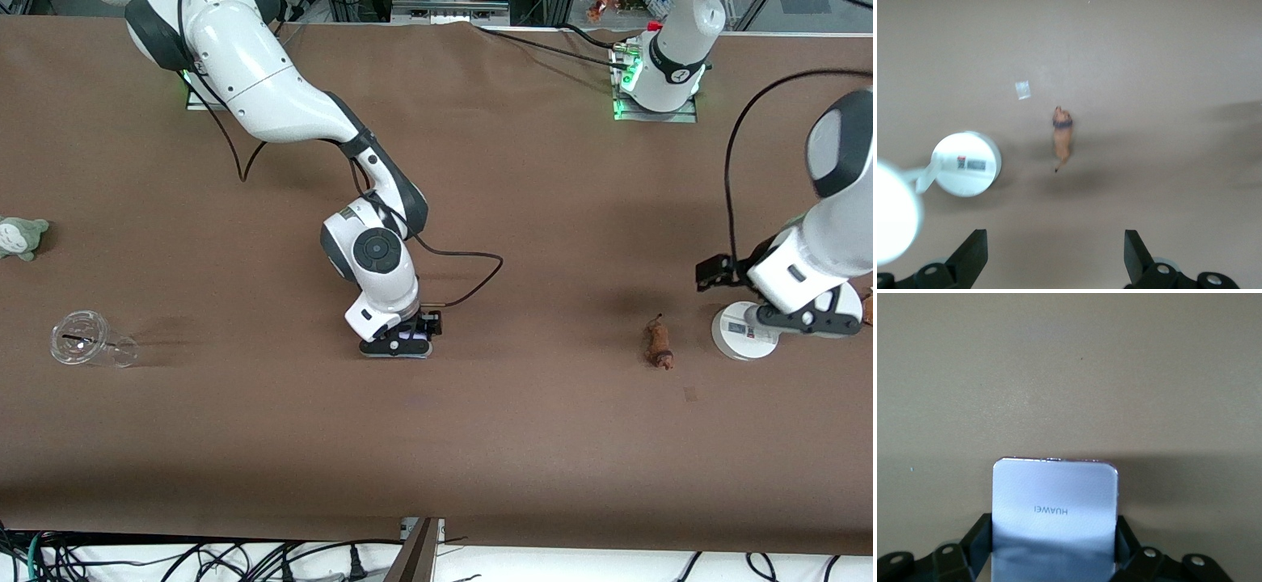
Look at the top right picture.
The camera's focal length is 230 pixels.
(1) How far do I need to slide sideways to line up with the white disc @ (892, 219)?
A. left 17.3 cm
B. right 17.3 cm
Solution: A.
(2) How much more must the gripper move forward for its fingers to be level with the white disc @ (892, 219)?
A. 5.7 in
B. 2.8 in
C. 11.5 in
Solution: B.
